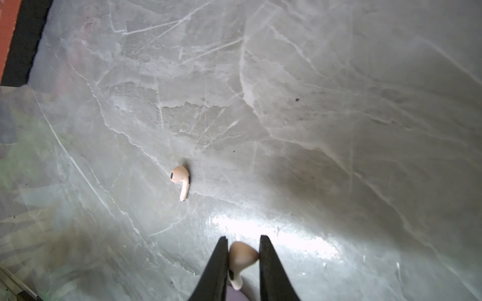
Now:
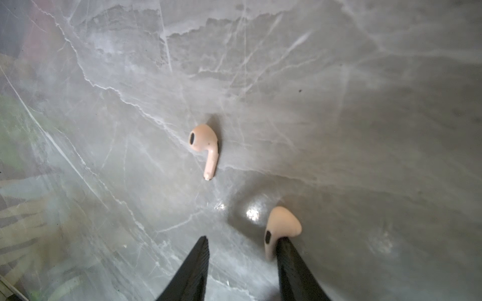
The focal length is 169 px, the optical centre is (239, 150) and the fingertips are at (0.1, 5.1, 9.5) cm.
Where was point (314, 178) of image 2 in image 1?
[242, 203]
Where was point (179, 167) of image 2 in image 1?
[165, 191]
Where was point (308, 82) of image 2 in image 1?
[238, 147]
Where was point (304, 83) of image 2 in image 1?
[236, 147]
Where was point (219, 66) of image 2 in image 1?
[191, 130]
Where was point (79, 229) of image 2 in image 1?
[89, 233]
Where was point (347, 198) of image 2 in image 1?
[258, 215]
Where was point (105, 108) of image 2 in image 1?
[117, 145]
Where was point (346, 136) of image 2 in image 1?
[256, 180]
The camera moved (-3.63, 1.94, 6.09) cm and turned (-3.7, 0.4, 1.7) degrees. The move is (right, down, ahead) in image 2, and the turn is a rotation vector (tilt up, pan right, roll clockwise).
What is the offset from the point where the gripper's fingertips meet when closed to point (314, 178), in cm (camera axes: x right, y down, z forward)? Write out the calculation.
In image 1: (242, 203)
Lens distortion: small
Without the rotation = (242, 203) rotated by (3.7, -0.4, -1.7) degrees = (242, 191)
Parallax in x = 242 - 314 = -72 px
Pixels from centre = 242 - 239 = 3 px
Depth = (focal length * move right - pixels from centre * move ahead) / parallax = (169 * (-3.63) - 3 * 6.09) / (-72) = (-613.47 - 18.27) / (-72) = -631.74 / (-72) = 8.8 cm
Right of the camera = (x - centre x) * depth / focal length = (314 - 239) * 8.8 / 169 = 3.9 cm
Down from the camera = (y - centre y) * depth / focal length = (178 - 150) * 8.8 / 169 = 1.5 cm
Offset = (right, down, depth) - fingertips = (3.9, 1.5, 8.8) - (0.1, 5.1, 9.5) = (3.8, -3.6, -0.7) cm
Between the fingers? no
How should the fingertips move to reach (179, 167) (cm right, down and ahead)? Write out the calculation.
In image 1: (165, 191)
Lens distortion: small, but non-square pixels can throw off triangulation
Depth by eye ~ 12.1 cm
Right of the camera = (x - centre x) * depth / focal length = (179 - 239) * 12.1 / 169 = -4.3 cm
Down from the camera = (y - centre y) * depth / focal length = (167 - 150) * 12.1 / 169 = 1.2 cm
Offset = (right, down, depth) - fingertips = (-4.3, 1.2, 12.1) - (0.1, 5.1, 9.5) = (-4.4, -3.9, 2.6) cm
Between the fingers? no
